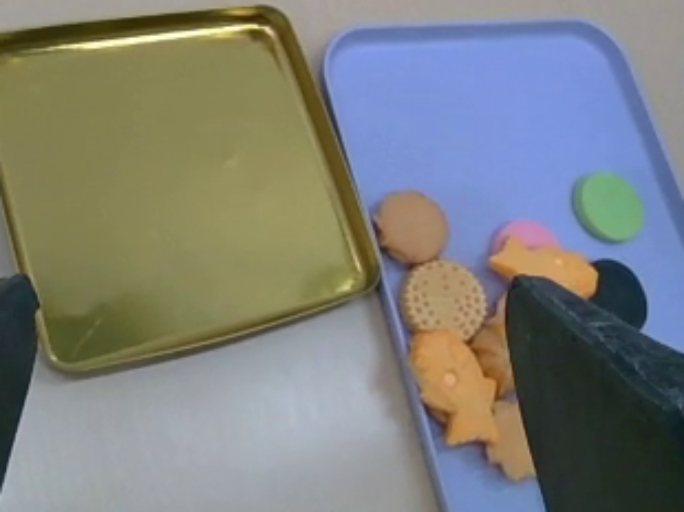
<question>If this photo were printed and then turned round through a half circle, which side would the lilac tray at column 486, row 118 be on, right or left?
a) left
b) right</question>
<answer>a)</answer>
<question>Relative to the lilac tray at column 486, row 118, is steering to the right a move toward or away from it?
a) toward
b) away from</question>
<answer>a)</answer>
